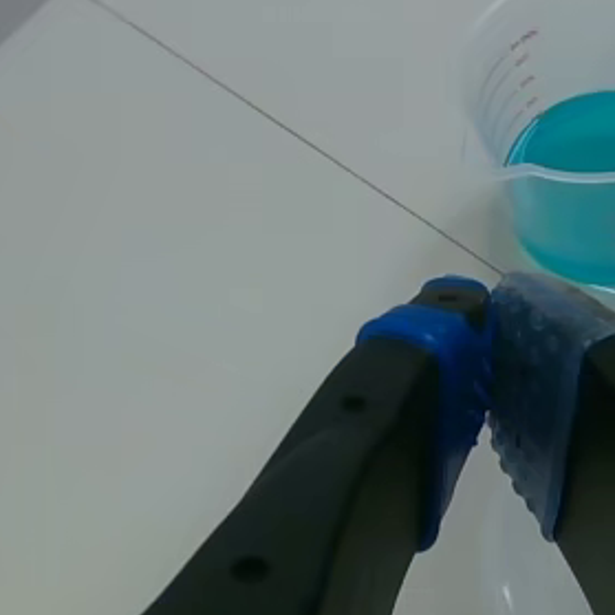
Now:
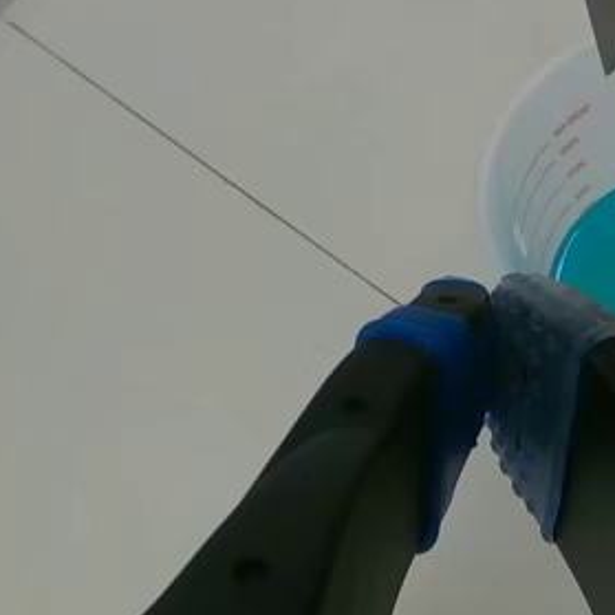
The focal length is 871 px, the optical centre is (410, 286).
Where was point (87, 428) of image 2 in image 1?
[132, 294]
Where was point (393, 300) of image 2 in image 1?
[385, 197]
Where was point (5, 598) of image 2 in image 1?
[60, 421]
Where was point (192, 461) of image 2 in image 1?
[219, 316]
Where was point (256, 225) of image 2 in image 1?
[278, 143]
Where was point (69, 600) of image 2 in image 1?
[113, 420]
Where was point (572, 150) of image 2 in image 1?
[524, 66]
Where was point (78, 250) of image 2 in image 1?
[129, 162]
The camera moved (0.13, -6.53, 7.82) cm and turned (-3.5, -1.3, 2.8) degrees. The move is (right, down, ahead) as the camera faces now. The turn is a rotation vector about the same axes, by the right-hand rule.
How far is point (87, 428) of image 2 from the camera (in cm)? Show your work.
Match in image 1: (132, 294)
Lens distortion: small
Without the rotation = (132, 294) rotated by (3.5, 1.3, -2.8) degrees = (153, 254)
Disparity in y = 254 - 428 = -174 px
Pixels from centre = 254 - 286 = -32 px
Depth = (focal length × move down - pixels from centre × move ahead) / disparity = (871 × (-6.53) - (-32) × 7.82) / (-174) = (-5687.63 - (-250.24)) / (-174) = -5437.39 / (-174) = 31.2 cm
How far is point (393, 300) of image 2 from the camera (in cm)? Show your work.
Match in image 1: (385, 197)
Lens distortion: small
Without the rotation = (385, 197) rotated by (3.5, 1.3, -2.8) degrees = (399, 144)
Disparity in y = 144 - 300 = -156 px
Pixels from centre = 144 - 286 = -142 px
Depth = (focal length × move down - pixels from centre × move ahead) / disparity = (871 × (-6.53) - (-142) × 7.82) / (-156) = (-5687.63 - (-1110.44)) / (-156) = -4577.19 / (-156) = 29.3 cm
